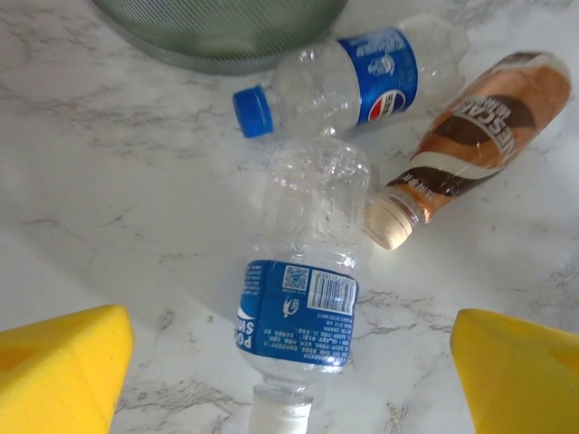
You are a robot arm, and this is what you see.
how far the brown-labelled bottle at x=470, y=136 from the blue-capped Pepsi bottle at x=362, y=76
That's roughly 7.8 cm.

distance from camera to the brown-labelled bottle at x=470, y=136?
Roughly 21.9 cm.

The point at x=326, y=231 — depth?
Depth: 18.7 cm.

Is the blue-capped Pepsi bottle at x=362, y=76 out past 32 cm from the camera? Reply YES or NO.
NO

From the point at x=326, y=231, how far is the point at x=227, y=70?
Approximately 14.5 cm.

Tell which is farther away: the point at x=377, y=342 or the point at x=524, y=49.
the point at x=524, y=49

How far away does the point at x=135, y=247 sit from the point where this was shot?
Depth: 22.3 cm.

